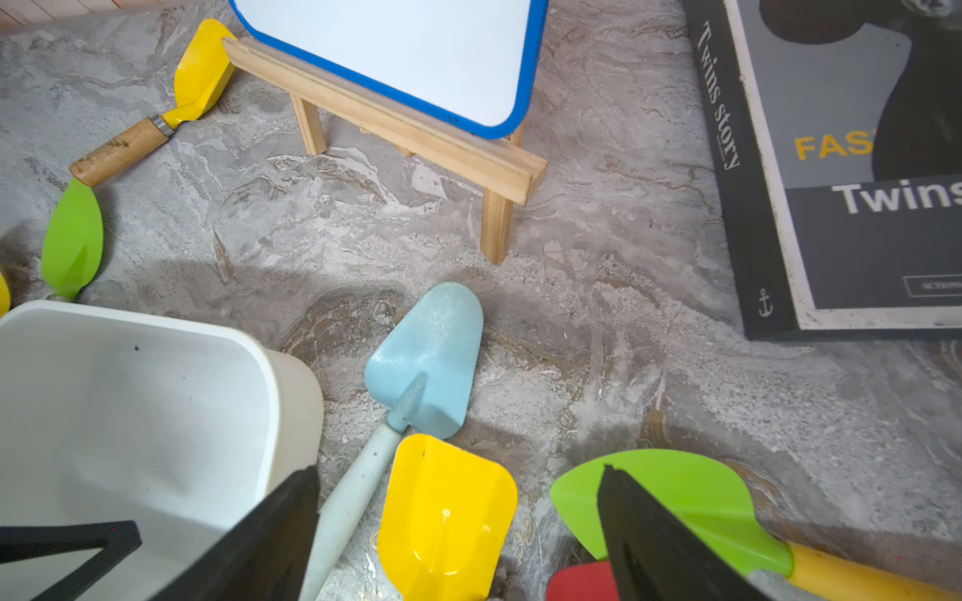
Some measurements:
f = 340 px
In the tool frame, the yellow shovel blade @ (x=447, y=515) is offset from the fingertips by 0.9 centimetres left, 10.7 centimetres down and 6.0 centimetres forward.
Relative to the end effector, the light-blue shovel @ (x=428, y=364) falls on the left.
The light-blue shovel @ (x=428, y=364) lies ahead of the gripper tips, along the gripper axis, by 12.0 centimetres.
